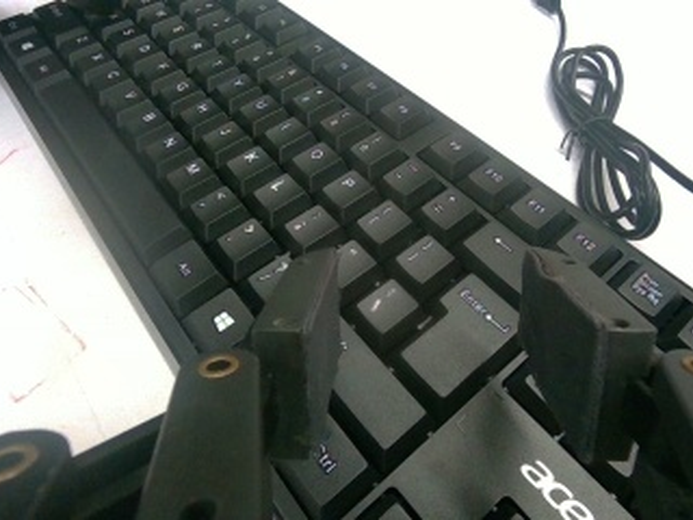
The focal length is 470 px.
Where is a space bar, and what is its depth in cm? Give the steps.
Position in the image: (148, 222)
Edges: (92, 179), (128, 155)
Size in the image = sqrt((128 - 92)**2 + (179 - 155)**2) = 43 px
Physical size ~ 1.5 cm
Depth = focal length * physical size / size in the image = 470 * 1.5 / 43 = 16.4 cm
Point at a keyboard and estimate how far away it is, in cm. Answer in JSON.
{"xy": [247, 152], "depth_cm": 17.1}
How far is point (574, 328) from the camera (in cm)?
7.7
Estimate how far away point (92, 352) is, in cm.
14.9
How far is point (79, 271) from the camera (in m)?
0.17
